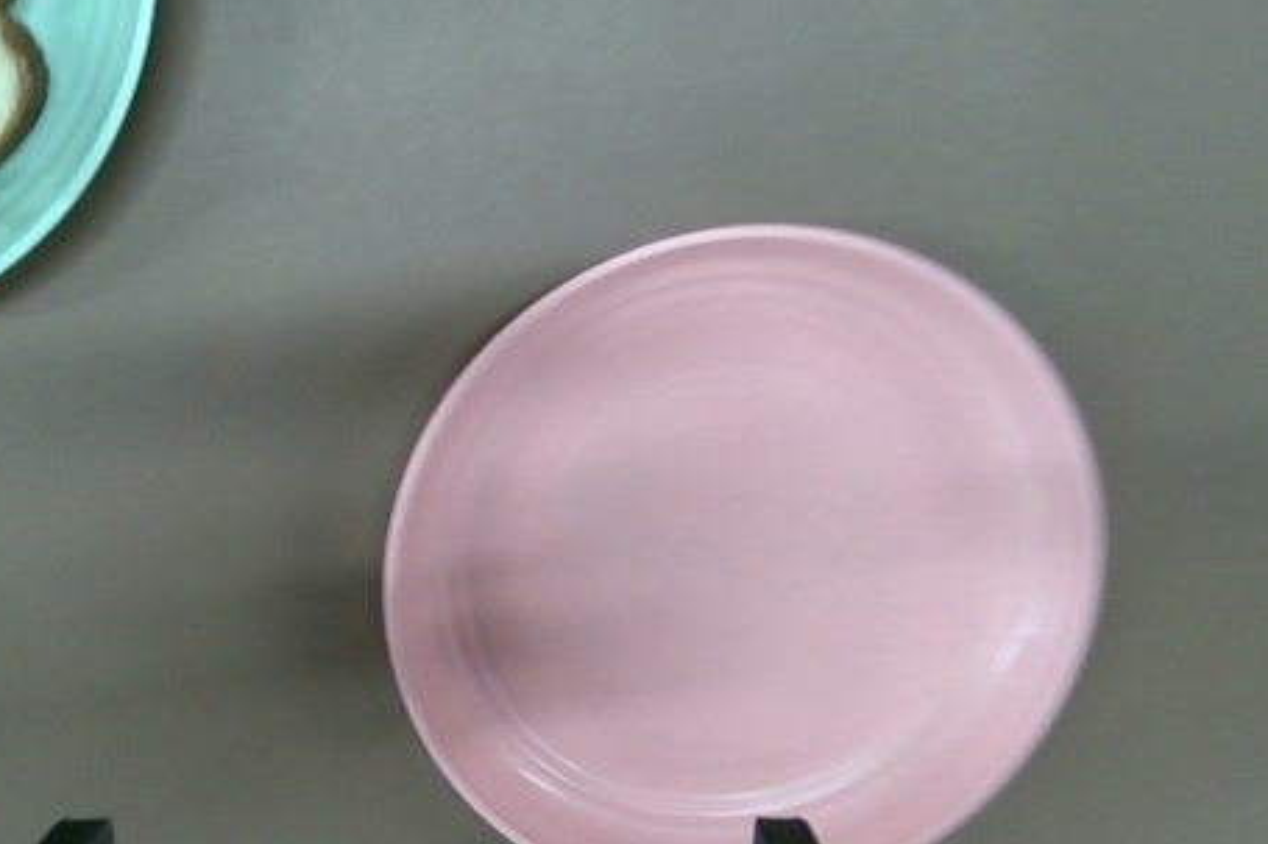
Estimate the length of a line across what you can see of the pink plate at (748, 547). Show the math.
True size ≈ 19.8 cm
Edges: (387, 635), (1100, 490)
Apparent size = sqrt((1100 - 387)^2 + (635 - 490)^2) = 728 px
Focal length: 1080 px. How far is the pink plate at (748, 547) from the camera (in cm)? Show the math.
Depth = focal length * true size / apparent size = 1080 * 19.8 / 728 = 29.4 cm
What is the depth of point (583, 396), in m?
0.299
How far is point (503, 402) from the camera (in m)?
0.288
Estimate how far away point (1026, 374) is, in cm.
28.6
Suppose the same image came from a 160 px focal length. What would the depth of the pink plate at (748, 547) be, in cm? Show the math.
Depth = focal length * true size / apparent size = 160 * 19.8 / 728 = 4.4 cm
